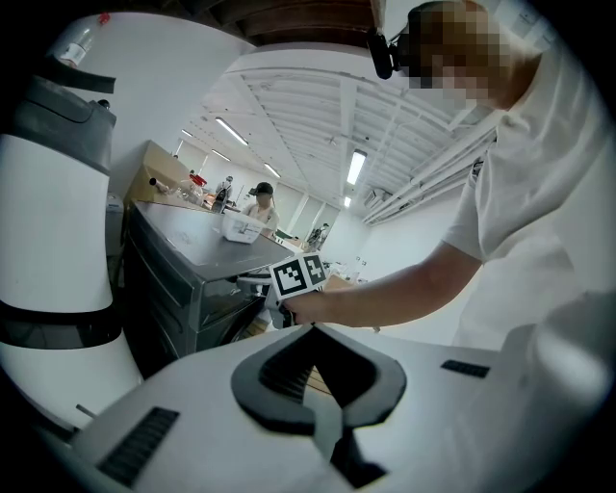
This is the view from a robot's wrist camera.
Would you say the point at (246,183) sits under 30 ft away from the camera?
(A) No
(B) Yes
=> B
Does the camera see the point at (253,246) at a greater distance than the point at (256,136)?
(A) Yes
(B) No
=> B
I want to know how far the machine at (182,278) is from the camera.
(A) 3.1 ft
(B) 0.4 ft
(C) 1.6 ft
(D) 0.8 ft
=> D
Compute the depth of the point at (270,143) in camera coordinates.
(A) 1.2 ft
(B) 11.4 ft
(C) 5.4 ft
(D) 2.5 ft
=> B
